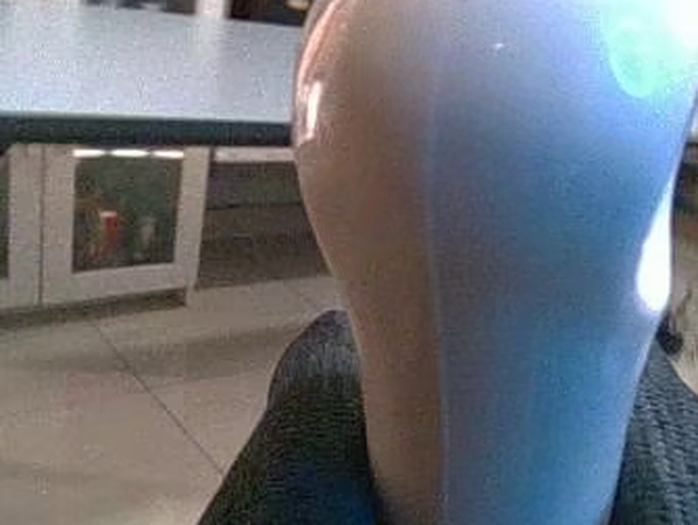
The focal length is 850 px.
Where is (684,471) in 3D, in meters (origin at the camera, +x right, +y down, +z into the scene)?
(0.025, 0.015, 0.061)

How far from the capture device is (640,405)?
0.216 feet

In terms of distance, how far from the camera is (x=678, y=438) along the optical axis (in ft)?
0.208

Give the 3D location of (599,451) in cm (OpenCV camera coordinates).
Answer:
(1.8, 1.3, 6.0)

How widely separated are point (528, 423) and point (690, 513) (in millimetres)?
13

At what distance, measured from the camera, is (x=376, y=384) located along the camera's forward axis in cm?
6.1

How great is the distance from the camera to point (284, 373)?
7.5 cm

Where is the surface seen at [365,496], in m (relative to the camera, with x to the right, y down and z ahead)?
(0.001, 0.018, 0.063)

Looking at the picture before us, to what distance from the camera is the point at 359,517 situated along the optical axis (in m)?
0.061

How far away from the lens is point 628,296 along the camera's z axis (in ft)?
0.187

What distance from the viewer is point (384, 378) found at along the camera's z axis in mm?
60

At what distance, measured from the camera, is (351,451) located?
0.065 meters

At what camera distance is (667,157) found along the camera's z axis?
0.195ft
